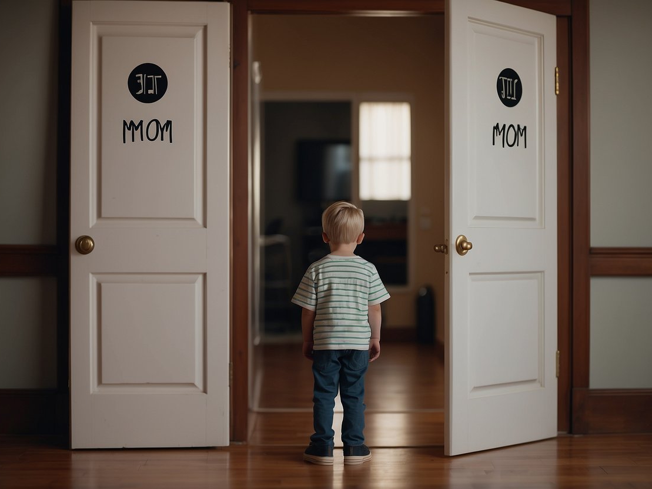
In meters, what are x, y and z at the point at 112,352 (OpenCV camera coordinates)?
(-0.93, 0.47, 2.57)

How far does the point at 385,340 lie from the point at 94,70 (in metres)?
3.96

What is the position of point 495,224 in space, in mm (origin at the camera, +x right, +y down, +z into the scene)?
(756, -88, 2641)

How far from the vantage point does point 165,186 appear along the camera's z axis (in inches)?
102

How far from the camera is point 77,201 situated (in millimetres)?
2556

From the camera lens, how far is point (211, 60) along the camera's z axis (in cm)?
261

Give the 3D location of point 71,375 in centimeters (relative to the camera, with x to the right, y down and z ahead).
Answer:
(-110, 57, 255)

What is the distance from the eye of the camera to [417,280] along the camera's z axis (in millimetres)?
5857

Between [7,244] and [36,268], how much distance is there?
0.17m

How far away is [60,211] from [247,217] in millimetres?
871

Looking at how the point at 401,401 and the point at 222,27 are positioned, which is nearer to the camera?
the point at 222,27

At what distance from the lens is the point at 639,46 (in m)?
2.90

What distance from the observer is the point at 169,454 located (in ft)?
8.31

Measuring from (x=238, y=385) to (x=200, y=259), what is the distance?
62 cm

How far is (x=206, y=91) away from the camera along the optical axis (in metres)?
2.62

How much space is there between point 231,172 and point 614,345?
6.65 feet

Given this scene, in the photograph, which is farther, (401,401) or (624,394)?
(401,401)

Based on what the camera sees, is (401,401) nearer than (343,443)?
No

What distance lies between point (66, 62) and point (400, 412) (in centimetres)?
245

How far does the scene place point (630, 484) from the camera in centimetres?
221

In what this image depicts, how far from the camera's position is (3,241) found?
108 inches
